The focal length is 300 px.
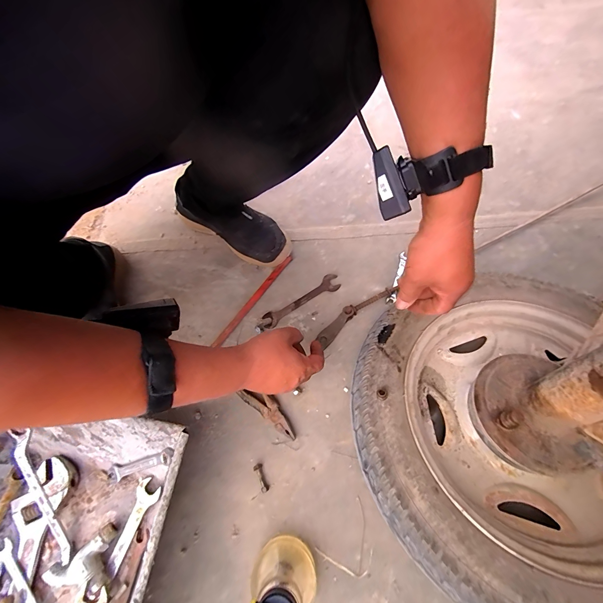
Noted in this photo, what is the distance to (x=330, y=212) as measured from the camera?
644 mm

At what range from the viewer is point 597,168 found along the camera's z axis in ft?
2.157

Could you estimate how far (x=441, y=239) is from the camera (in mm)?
301

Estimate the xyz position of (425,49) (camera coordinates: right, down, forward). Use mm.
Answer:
(94, -190, 222)

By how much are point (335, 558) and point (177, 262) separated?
1.826 ft

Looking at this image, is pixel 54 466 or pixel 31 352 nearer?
pixel 31 352

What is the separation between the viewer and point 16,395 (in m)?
0.185

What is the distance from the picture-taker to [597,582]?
0.282 metres

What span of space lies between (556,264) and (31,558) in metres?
0.948

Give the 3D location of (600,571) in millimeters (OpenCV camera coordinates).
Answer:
(294, 266, 290)

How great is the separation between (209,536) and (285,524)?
0.344 feet

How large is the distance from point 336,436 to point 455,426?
16.8 centimetres

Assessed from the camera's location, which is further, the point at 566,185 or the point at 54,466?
the point at 566,185

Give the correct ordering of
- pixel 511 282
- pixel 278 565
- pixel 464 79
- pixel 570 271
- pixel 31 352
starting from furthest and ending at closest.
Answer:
1. pixel 570 271
2. pixel 511 282
3. pixel 278 565
4. pixel 464 79
5. pixel 31 352

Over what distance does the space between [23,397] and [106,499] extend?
1.119ft

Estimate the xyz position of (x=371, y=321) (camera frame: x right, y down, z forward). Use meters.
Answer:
(0.126, 0.037, 0.534)

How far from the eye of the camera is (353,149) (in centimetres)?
73.5

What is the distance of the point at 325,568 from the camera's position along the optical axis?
1.269 feet

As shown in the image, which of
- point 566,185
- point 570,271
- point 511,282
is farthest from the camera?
point 566,185

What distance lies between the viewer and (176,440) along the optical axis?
36.9cm

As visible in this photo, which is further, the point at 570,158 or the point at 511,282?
the point at 570,158

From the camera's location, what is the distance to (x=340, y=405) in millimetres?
466

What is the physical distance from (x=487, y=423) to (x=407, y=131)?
345 millimetres
